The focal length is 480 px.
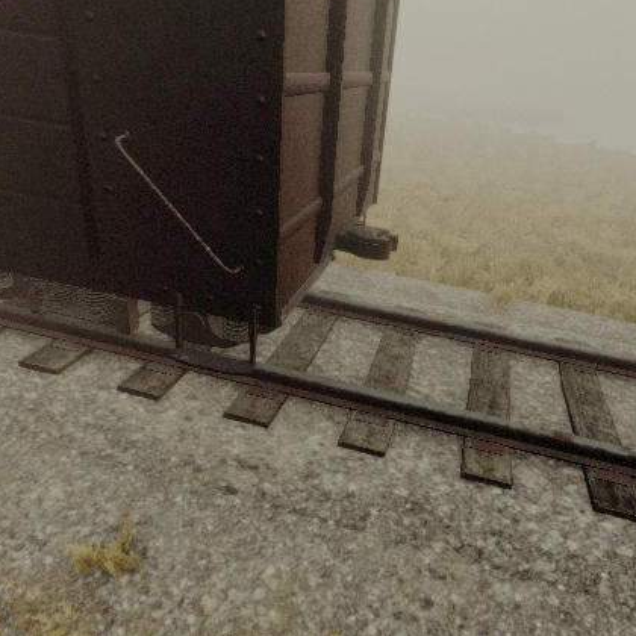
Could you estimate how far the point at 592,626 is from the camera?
3006 mm

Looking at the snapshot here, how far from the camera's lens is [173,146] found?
300 centimetres

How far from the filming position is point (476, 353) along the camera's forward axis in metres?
5.18

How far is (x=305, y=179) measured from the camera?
11.4ft

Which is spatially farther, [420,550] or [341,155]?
[341,155]

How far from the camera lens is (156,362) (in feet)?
15.8

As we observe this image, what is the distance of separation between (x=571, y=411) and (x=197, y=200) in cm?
376

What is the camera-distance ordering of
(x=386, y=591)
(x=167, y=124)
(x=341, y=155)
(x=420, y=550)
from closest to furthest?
(x=167, y=124)
(x=386, y=591)
(x=420, y=550)
(x=341, y=155)

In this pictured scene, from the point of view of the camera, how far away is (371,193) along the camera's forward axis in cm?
599

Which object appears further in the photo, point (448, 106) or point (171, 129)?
point (448, 106)

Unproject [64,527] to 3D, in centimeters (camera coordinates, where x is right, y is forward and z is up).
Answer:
(-162, 359, -134)

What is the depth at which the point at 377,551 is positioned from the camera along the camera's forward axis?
343 cm

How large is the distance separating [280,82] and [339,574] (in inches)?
119

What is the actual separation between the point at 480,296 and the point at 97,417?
198 inches

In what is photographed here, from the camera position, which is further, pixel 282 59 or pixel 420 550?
pixel 420 550

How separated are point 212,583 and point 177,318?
5.51 ft

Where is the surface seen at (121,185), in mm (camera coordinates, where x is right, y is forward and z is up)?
(-1245, 3251, 877)

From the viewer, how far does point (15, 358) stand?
16.1 ft

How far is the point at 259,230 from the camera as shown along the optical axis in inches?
122

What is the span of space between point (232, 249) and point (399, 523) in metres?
2.23

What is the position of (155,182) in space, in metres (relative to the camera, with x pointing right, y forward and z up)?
(-1.01, 3.16, 0.88)

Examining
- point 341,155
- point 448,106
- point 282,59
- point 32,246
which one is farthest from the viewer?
point 448,106

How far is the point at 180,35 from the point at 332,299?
137 inches
